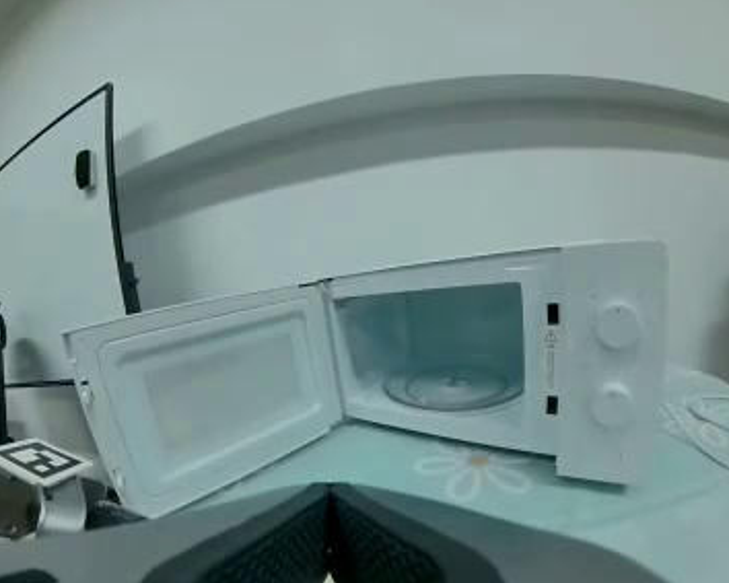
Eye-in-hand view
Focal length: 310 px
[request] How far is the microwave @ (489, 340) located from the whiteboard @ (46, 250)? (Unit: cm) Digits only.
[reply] 132.1
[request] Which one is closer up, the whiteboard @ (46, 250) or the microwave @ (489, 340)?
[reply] microwave
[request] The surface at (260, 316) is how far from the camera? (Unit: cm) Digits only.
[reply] 40.5
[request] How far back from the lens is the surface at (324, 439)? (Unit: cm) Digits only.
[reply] 46.6
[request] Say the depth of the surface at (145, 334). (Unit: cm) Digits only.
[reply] 29.4
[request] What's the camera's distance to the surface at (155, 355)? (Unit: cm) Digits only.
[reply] 30.5
